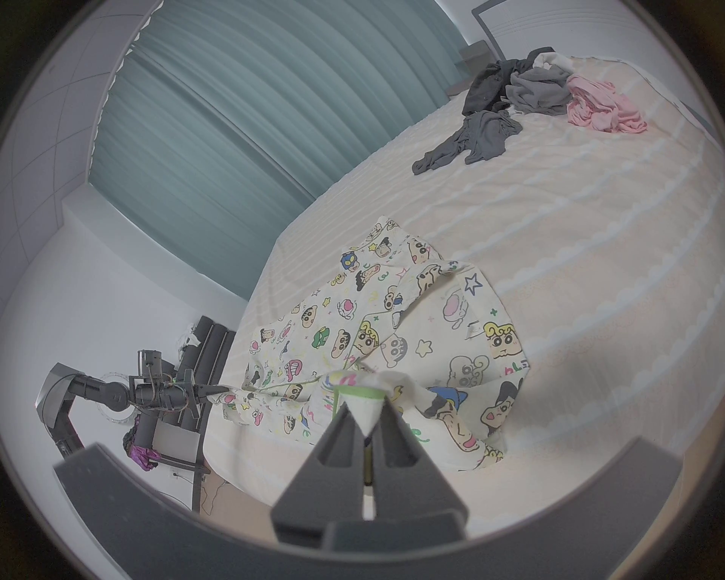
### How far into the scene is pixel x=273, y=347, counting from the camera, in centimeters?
~47.1 cm

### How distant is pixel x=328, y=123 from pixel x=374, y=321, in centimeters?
~150.0 cm

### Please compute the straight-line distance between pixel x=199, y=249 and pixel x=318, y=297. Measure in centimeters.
~216.2 cm

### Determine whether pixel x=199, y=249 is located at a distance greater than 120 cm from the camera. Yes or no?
Yes

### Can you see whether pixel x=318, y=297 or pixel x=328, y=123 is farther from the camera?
Pixel x=328, y=123

